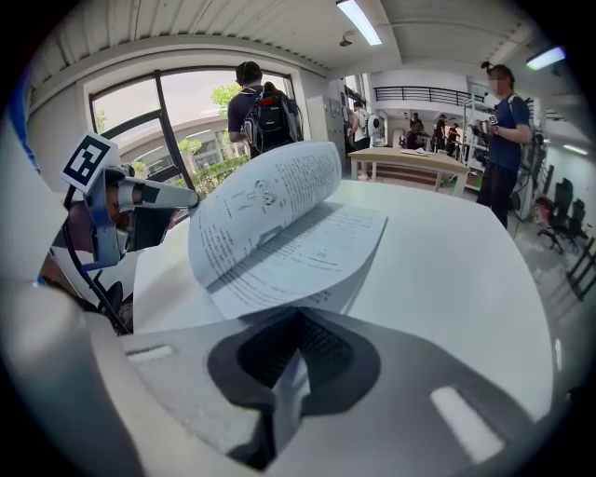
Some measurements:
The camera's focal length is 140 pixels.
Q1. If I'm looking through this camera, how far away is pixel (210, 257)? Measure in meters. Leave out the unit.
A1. 0.154

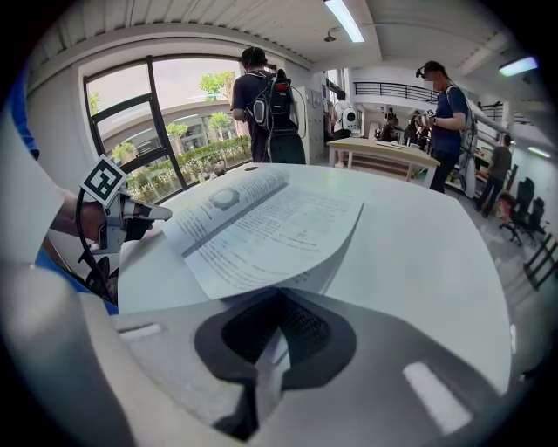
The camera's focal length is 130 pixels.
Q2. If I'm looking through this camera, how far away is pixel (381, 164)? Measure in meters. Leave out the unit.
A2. 2.687

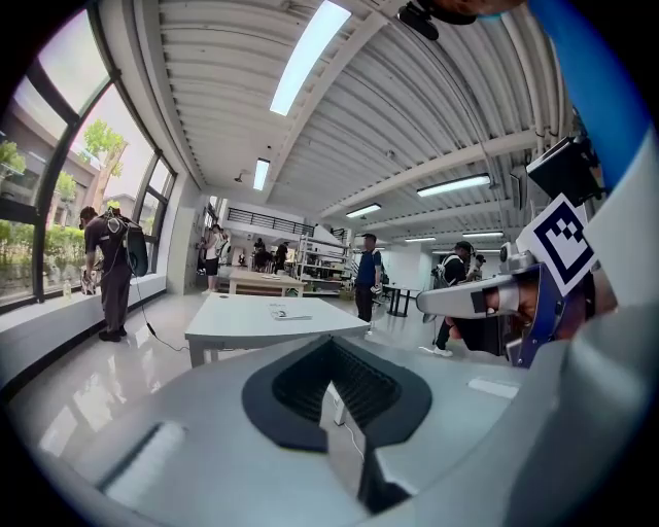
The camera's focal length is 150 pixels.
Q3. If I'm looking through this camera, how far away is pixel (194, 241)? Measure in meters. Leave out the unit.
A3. 2.970

